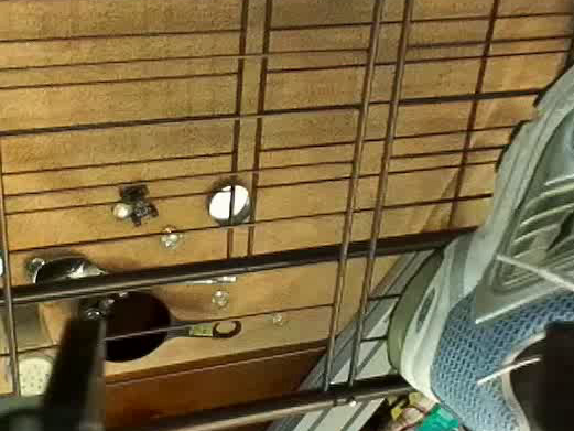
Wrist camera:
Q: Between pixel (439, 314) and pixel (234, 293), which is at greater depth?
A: Pixel (234, 293)
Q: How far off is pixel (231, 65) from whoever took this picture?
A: 28.3 inches
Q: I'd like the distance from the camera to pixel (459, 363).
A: 17.9 inches
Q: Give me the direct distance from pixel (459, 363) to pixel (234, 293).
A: 15.7 inches
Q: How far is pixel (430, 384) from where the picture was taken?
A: 18.7 inches
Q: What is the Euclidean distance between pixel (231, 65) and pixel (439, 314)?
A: 13.3 inches
